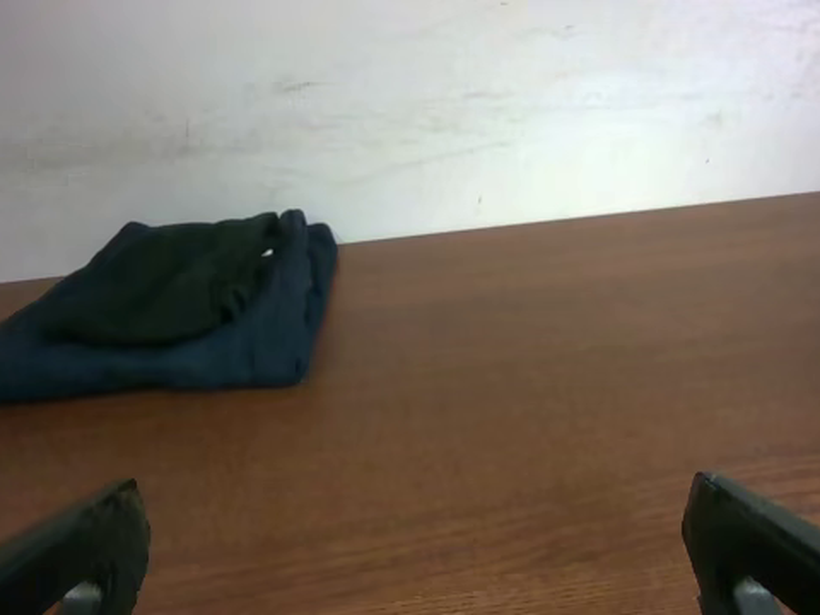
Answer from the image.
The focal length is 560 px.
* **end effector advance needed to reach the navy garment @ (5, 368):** 264 millimeters
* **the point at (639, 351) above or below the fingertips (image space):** above
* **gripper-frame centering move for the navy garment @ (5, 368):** left 298 millimeters, down 140 millimeters
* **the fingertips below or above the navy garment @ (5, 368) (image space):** below
